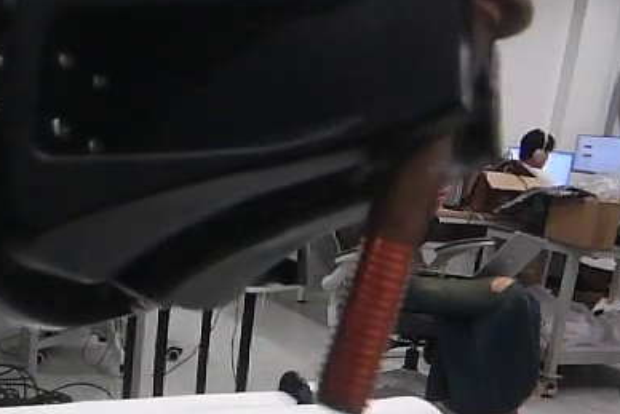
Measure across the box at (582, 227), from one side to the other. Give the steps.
True size ~ 21.4 cm
Edges: (580, 247), (587, 198)
Size in the image = sqrt((587 - 580)**2 + (247 - 198)**2) = 49 px
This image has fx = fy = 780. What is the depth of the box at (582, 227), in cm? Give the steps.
Depth = focal length * true size / size in the image = 780 * 21.4 / 49 = 340.7 cm
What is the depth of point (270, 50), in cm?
12.6
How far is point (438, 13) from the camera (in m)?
0.115
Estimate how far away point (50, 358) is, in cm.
317.5
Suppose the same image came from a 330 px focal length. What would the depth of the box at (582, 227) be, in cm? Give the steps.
Depth = focal length * true size / size in the image = 330 * 21.4 / 49 = 144.1 cm
